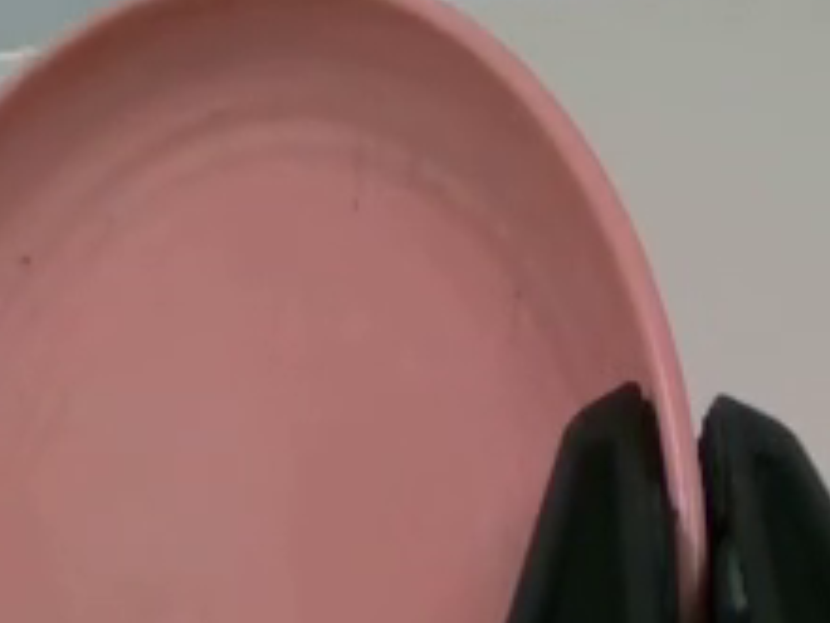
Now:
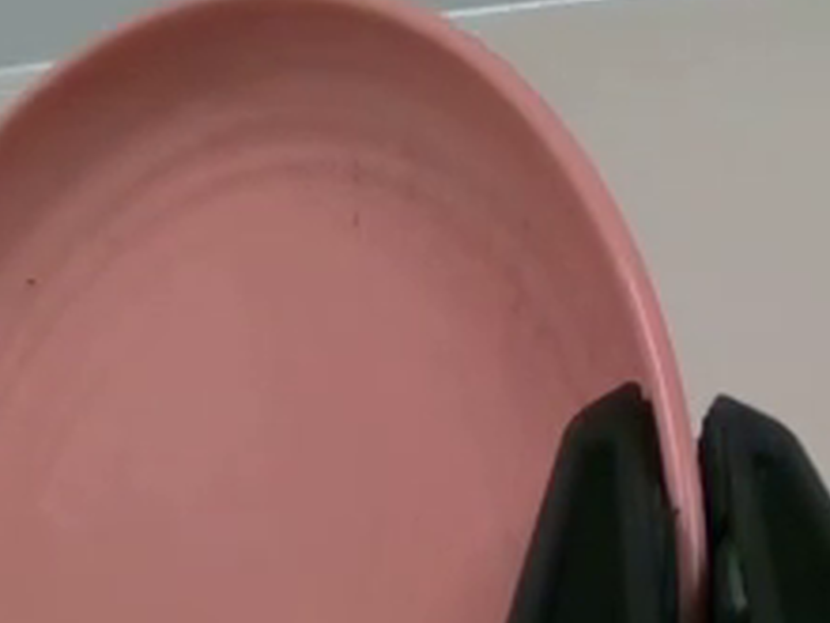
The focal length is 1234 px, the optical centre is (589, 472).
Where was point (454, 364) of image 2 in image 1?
moved
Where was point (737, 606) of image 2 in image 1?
on the gripper
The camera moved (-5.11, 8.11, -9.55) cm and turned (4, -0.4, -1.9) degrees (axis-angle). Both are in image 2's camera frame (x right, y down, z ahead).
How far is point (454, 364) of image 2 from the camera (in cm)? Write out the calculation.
In image 1: it moved, so can't triangulate
Depth ≈ 14.5 cm
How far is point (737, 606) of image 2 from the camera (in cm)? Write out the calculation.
In image 1: it moves with the camera, so can't triangulate
Depth ≈ 9.6 cm
